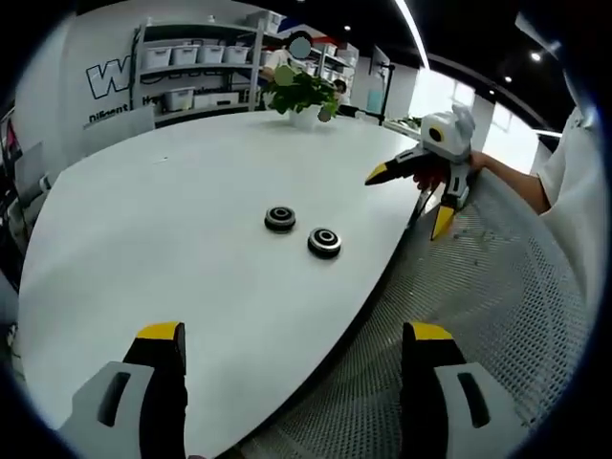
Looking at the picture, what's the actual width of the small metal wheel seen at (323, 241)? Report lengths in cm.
4.1 centimetres
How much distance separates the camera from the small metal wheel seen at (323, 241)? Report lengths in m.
0.255 metres
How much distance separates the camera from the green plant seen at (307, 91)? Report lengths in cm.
72.6 centimetres
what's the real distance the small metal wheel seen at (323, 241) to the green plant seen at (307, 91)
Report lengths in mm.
785 millimetres
